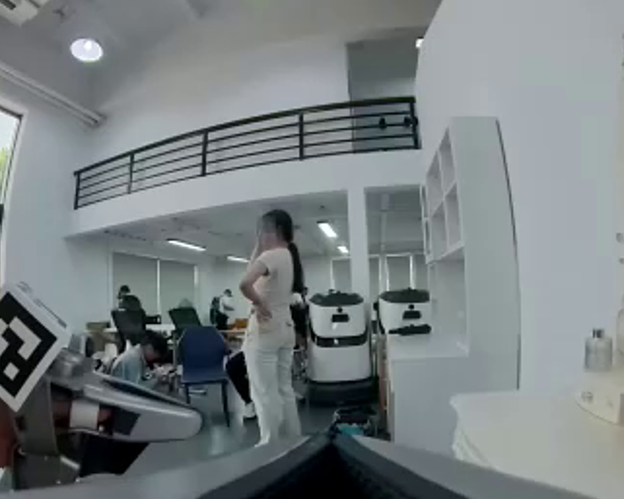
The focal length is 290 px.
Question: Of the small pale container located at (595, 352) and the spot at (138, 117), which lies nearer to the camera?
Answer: the small pale container located at (595, 352)

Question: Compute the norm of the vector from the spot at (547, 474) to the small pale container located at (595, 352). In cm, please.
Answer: approx. 36.4 centimeters

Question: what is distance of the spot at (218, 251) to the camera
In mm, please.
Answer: approx. 5406 millimeters

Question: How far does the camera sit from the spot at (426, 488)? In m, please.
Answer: approx. 0.056 meters

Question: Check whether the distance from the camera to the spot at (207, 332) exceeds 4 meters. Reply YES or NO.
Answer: NO

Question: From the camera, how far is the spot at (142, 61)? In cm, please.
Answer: approx. 441.4 centimeters

